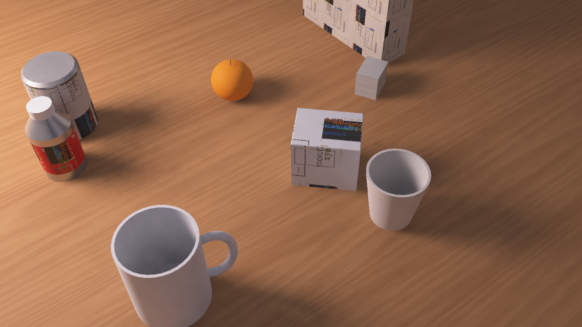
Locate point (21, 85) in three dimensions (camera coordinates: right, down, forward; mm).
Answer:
(-421, -122, 920)

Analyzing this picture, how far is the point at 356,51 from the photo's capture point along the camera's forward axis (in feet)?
3.163

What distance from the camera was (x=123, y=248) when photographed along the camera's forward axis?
61.3 cm

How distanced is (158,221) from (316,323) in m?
0.205

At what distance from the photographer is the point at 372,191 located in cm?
68.3

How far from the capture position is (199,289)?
2.031 ft

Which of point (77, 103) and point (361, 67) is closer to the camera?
point (77, 103)

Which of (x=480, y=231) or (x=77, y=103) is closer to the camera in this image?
(x=480, y=231)

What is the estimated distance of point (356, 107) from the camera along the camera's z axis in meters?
0.877

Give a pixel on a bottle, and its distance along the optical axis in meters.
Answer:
(54, 141), 0.733 meters

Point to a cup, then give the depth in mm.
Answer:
(395, 180), 737 mm

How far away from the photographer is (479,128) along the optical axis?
2.772ft

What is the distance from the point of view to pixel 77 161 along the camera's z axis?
779 mm

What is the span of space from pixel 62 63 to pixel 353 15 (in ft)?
1.435

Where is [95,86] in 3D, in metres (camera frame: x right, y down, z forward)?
(-0.303, -0.120, 0.916)

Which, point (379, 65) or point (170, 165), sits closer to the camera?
point (170, 165)

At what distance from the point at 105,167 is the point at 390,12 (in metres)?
0.464

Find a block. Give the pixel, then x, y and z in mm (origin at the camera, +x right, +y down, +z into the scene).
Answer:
(371, 78), at (117, -125, 861)

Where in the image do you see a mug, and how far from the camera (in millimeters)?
(162,252), 674 millimeters

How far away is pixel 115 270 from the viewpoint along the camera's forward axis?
0.694 meters

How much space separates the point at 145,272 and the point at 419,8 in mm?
674
